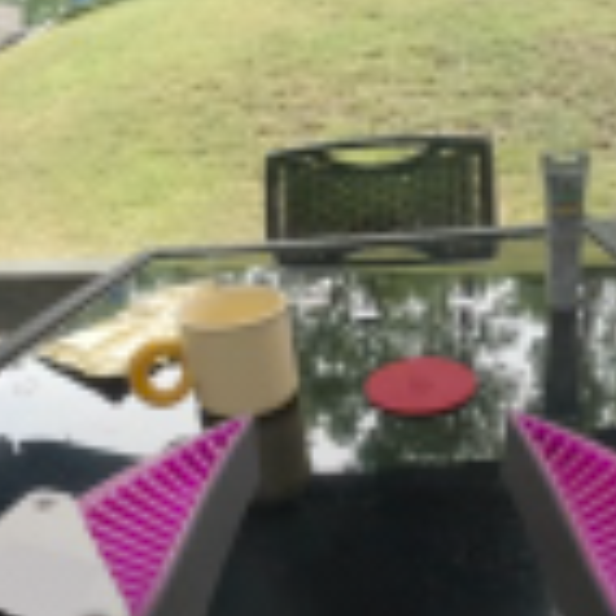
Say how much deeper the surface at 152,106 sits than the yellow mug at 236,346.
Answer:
11.1 feet
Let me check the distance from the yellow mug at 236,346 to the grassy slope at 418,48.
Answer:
11.8 feet
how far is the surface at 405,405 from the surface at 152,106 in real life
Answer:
12.8 feet
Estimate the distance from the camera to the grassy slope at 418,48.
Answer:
11.4 feet
